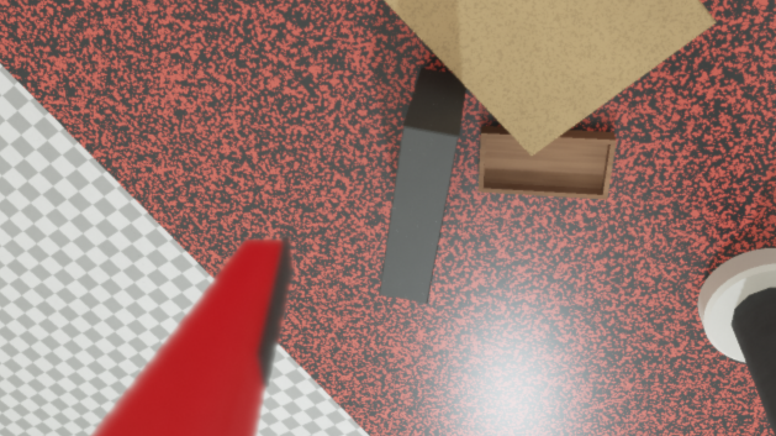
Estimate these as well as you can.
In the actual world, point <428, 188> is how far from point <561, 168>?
11.8 cm

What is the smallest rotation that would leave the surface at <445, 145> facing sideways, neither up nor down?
90°

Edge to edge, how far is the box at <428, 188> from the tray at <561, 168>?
1.5 cm

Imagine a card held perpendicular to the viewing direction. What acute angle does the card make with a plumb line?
55°

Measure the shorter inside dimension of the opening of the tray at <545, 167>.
3.7 cm

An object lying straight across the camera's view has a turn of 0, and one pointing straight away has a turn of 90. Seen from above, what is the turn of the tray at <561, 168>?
1°

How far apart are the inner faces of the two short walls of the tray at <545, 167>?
7.8 cm

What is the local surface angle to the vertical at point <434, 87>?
0°

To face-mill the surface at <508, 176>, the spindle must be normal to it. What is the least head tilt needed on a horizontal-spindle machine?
90°

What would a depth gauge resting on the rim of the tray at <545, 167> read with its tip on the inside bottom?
0.8 cm

